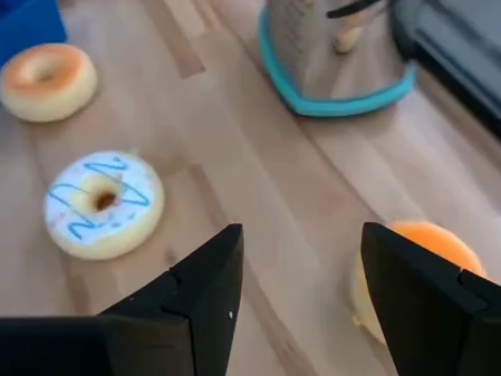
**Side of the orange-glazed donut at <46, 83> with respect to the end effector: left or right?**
left

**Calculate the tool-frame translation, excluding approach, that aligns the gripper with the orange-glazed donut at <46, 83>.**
left by 8.2 in, up by 1.0 in

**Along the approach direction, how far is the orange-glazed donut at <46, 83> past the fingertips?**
approximately 8.8 in

